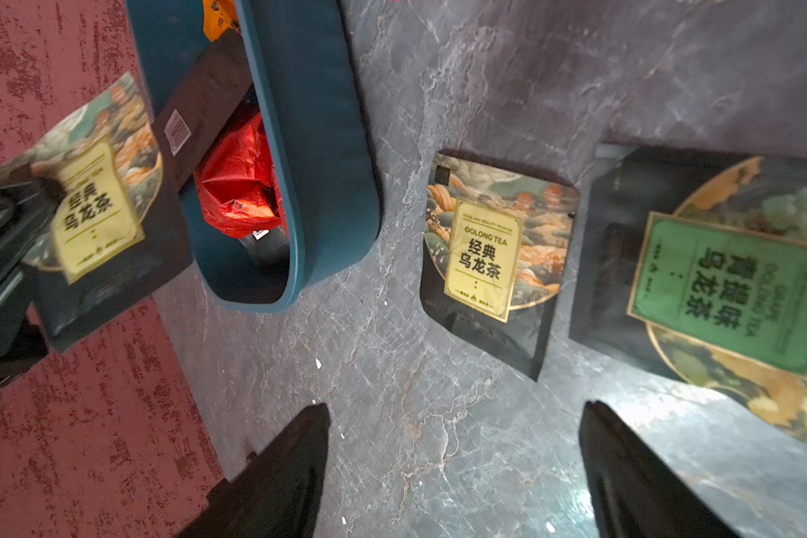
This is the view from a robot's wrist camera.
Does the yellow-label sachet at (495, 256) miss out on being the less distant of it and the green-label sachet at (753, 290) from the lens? Yes.
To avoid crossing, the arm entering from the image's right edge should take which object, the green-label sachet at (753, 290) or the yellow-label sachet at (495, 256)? The green-label sachet.
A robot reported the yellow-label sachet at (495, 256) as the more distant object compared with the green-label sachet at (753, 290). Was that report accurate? Yes.
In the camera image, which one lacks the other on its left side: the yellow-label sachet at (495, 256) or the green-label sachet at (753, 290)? The yellow-label sachet.
